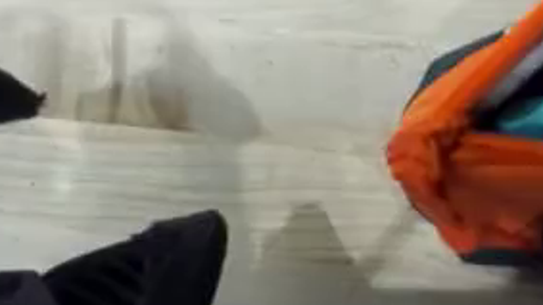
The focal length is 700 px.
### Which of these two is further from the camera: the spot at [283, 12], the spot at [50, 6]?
The spot at [50, 6].

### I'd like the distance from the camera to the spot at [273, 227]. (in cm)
28.1cm.

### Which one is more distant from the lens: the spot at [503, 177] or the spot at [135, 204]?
The spot at [135, 204].

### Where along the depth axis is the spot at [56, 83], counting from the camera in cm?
32.7cm.

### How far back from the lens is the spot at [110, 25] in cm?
31.9cm.

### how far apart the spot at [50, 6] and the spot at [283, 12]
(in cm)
11.1cm.

